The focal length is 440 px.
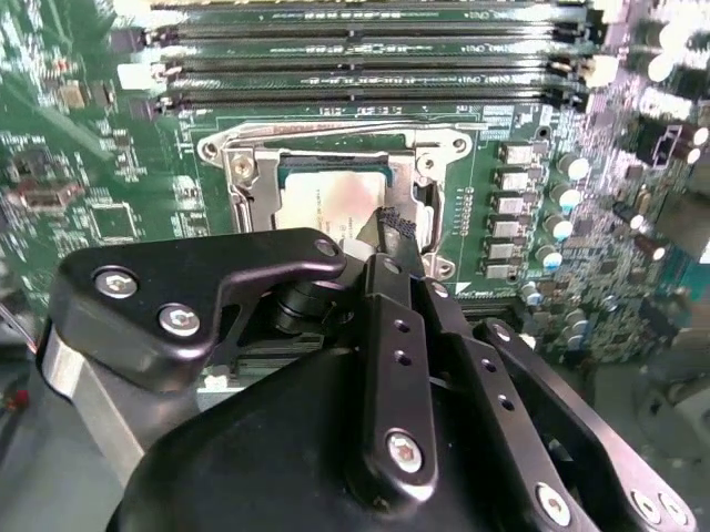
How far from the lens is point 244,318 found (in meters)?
0.103

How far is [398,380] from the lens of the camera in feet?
0.258

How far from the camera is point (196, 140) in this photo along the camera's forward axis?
163mm

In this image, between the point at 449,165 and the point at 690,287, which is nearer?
the point at 449,165

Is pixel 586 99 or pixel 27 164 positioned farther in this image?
pixel 27 164

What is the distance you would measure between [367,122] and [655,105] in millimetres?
107

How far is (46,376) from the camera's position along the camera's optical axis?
0.077m

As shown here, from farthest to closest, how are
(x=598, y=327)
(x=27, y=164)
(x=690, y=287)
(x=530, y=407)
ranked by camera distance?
(x=598, y=327) > (x=690, y=287) > (x=27, y=164) > (x=530, y=407)

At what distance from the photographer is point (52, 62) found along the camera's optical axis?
14.7 cm

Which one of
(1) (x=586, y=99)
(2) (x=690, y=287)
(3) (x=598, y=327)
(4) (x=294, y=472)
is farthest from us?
(3) (x=598, y=327)

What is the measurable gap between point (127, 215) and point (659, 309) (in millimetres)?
237

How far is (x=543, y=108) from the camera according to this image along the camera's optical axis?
6.32 inches

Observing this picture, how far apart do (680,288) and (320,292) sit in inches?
7.09

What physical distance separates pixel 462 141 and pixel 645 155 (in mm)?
68

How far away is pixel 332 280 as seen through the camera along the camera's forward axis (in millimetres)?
115

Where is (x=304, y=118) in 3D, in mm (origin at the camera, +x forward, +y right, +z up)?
(158, -18, 52)

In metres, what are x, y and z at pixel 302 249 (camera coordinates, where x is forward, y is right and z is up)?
(0.111, -0.013, 0.003)

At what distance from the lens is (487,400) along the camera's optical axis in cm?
8.5

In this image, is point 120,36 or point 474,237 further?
point 474,237

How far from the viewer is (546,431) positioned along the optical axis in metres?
0.104

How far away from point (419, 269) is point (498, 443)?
0.073m

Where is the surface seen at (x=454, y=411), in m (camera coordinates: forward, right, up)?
(0.089, 0.020, -0.030)

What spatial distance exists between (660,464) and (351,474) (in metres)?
0.181
